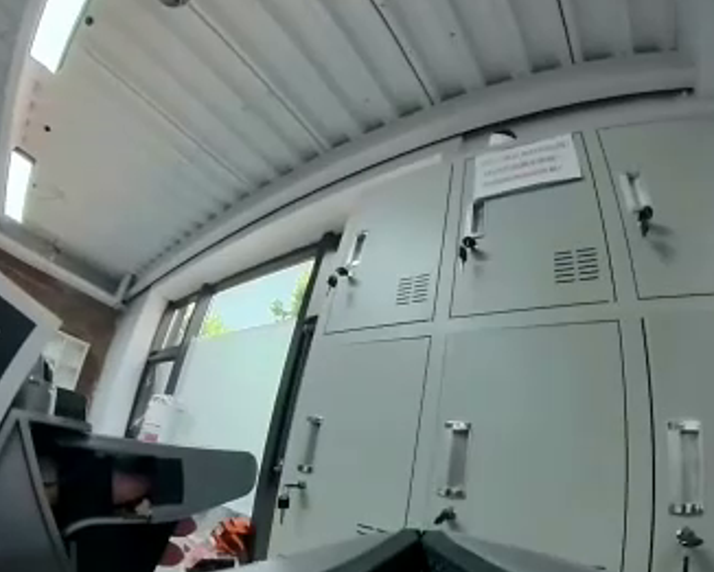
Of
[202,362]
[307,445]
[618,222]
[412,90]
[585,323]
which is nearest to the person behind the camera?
[585,323]

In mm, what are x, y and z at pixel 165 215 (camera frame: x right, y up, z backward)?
(-1778, 700, -3048)

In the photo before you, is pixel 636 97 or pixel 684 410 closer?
pixel 684 410

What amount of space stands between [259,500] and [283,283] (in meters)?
1.567

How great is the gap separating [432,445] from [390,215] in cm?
54.1

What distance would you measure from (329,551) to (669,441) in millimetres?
408

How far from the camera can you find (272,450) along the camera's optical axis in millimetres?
1566

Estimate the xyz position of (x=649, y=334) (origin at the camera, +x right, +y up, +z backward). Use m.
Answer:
(0.372, -0.043, -0.322)

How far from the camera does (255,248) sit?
2.713 metres

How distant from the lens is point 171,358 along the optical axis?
10.686 ft

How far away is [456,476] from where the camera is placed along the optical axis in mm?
379

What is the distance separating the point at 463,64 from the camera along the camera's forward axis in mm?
1489

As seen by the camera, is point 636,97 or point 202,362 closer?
point 636,97

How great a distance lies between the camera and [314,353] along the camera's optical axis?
2.285 ft

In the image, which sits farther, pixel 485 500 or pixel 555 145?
pixel 555 145

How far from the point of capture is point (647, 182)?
43.9 centimetres

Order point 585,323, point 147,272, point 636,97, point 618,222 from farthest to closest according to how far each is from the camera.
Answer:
point 147,272 > point 636,97 > point 618,222 > point 585,323

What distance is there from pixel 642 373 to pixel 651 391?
0.083 ft

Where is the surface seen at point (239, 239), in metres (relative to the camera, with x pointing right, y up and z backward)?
(-0.910, 0.372, -2.648)

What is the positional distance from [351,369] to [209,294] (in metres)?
3.127

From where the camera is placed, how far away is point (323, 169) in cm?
204.7

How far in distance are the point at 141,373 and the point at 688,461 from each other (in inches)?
174.45

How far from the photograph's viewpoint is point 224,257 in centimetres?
292.1
